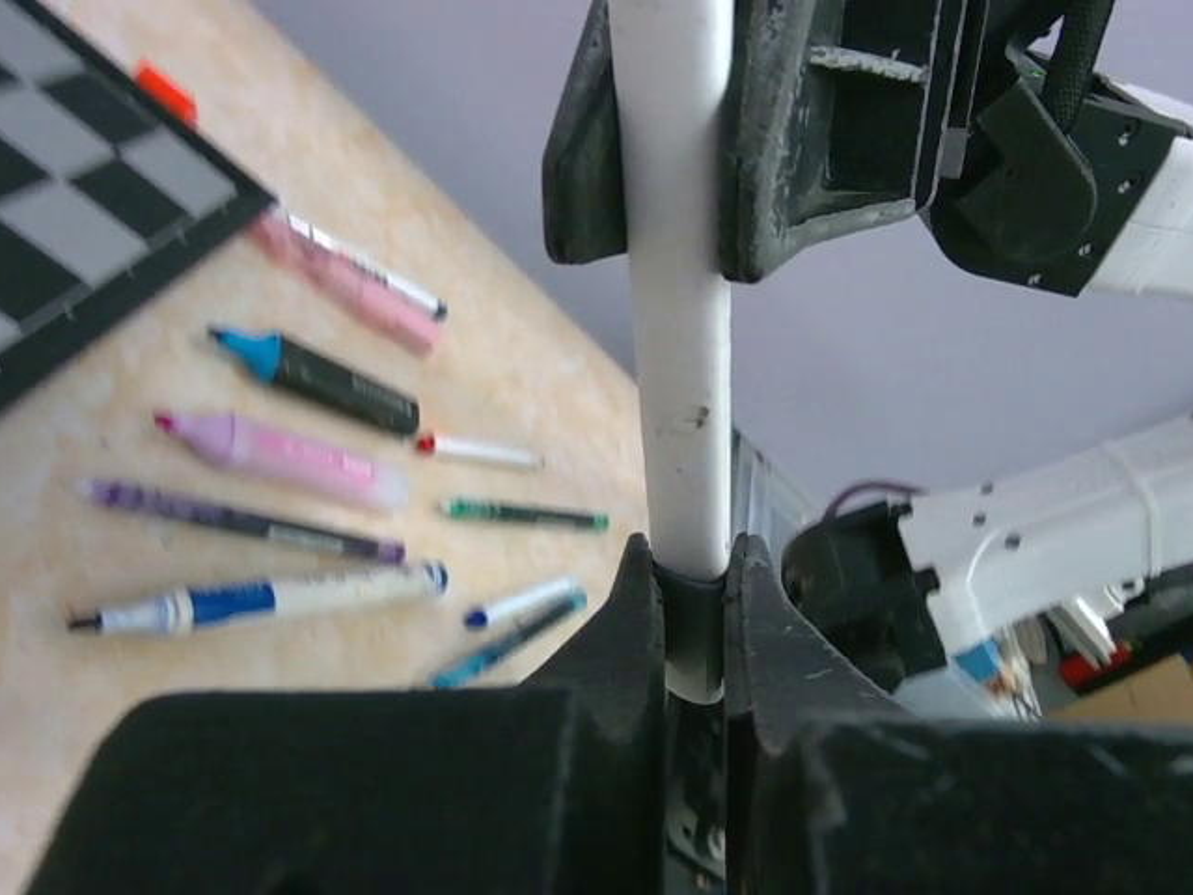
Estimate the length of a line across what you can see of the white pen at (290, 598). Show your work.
Physical size ≈ 13.5 cm
Opposite edges: (67, 623), (447, 581)
Size in the image = √((447 − 67)² + (623 − 581)²) = 382 px
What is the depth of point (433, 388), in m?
0.44
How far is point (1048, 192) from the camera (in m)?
0.23
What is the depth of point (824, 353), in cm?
69.3
